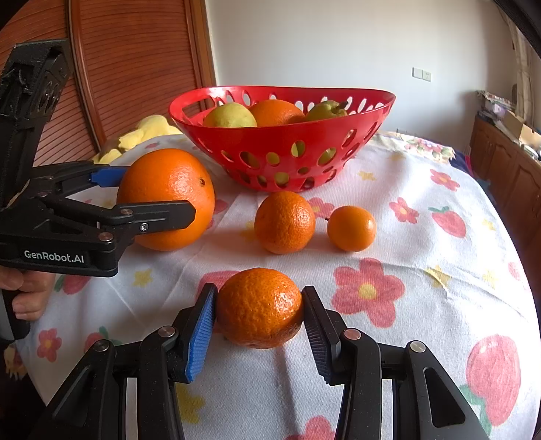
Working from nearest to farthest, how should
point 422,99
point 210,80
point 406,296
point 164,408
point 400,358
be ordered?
point 164,408
point 400,358
point 406,296
point 422,99
point 210,80

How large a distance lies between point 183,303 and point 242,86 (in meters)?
0.31

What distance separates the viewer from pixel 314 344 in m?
0.09

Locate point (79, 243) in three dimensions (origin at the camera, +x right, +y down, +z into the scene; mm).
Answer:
(-77, 9, 68)

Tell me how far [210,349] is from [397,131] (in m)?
2.15

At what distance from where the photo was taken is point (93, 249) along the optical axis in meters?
0.07

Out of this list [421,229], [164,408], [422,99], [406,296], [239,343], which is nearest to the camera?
[164,408]

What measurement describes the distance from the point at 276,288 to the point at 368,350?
0.164 ft

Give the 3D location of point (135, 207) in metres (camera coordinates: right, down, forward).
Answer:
(-0.072, -0.007, 0.107)

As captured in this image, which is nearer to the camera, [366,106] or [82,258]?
[82,258]

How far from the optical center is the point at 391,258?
15.9 cm

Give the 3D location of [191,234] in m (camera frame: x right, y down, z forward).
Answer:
(-0.055, 0.010, 0.153)

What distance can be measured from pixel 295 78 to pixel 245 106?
1813 millimetres

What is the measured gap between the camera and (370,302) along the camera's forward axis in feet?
0.44

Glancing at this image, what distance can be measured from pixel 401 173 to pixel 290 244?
0.21m

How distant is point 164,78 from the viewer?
2.834 feet

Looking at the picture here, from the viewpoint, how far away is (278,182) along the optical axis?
0.21 meters

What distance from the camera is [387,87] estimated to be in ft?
4.87

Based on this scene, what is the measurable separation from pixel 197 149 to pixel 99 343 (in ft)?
1.13

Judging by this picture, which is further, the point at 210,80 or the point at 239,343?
the point at 210,80

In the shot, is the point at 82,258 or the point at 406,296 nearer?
the point at 82,258

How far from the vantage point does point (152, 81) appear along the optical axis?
802 millimetres

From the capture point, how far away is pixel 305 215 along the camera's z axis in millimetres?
152
